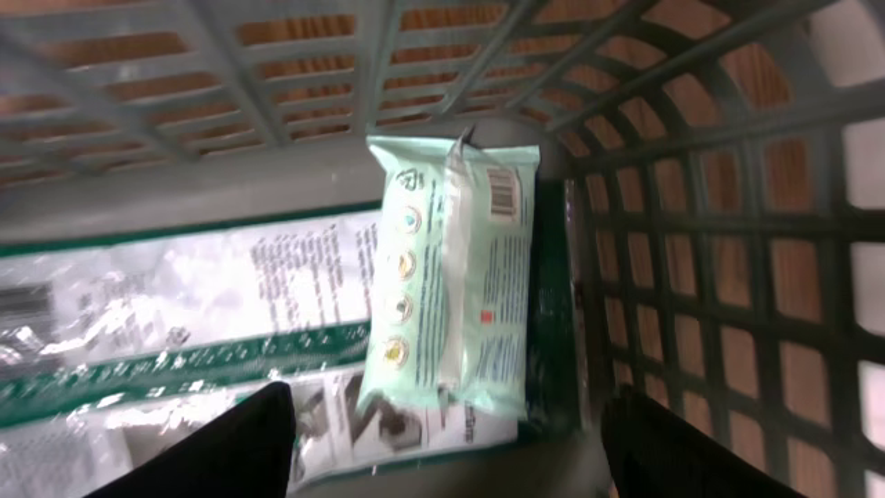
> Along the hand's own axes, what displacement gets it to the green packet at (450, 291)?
Right by 0.2 cm; down by 3.3 cm; forward by 10.2 cm.
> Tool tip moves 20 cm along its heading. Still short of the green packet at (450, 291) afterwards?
Nope.
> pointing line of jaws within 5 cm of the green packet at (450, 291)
Yep.
